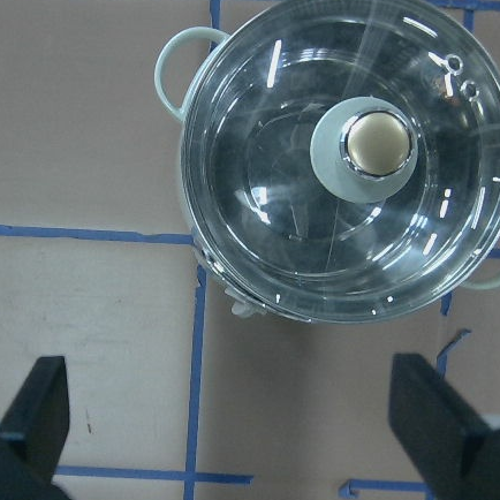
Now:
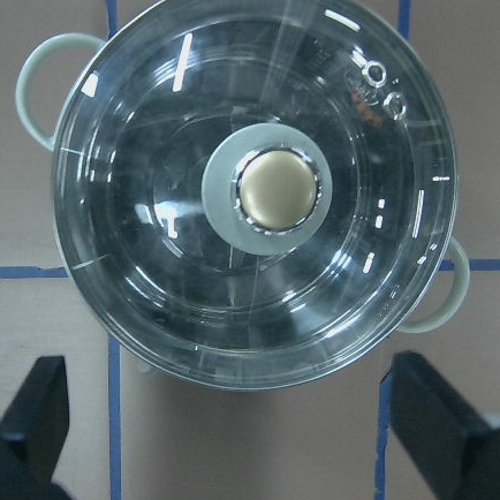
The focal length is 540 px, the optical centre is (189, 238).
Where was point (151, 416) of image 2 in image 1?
[227, 372]
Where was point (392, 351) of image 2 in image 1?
[447, 328]
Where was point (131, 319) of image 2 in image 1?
[238, 260]
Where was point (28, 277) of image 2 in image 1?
[129, 240]
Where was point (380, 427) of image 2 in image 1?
hidden
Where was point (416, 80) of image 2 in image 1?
[485, 73]
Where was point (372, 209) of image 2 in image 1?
[441, 184]
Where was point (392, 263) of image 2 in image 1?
[458, 227]
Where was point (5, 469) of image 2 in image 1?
on the gripper
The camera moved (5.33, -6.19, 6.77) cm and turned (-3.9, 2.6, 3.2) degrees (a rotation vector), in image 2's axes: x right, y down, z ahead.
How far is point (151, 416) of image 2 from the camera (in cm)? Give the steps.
Same point in image 1: (227, 372)
Lens distortion: small
Without the rotation = (227, 372) rotated by (3.9, -2.6, -3.2) degrees = (208, 332)
Shift in y = 332 - 416 = -84 px
Pixels from centre = 332 - 238 = 94 px
Depth = (focal length * move down - pixels from centre * move ahead) / shift = (540 * (-6.19) - 94 * 6.77) / (-84) = (-3342.6 - 636.38) / (-84) = -3978.98 / (-84) = 47.4 cm
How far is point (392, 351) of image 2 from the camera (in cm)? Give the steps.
Same point in image 1: (447, 328)
Lens distortion: small
Without the rotation = (447, 328) rotated by (3.9, -2.6, -3.2) degrees = (419, 276)
Shift in y = 276 - 351 = -75 px
Pixels from centre = 276 - 238 = 38 px
Depth = (focal length * move down - pixels from centre * move ahead) / shift = (540 * (-6.19) - 38 * 6.77) / (-75) = (-3342.6 - 257.26) / (-75) = -3599.86 / (-75) = 48.0 cm
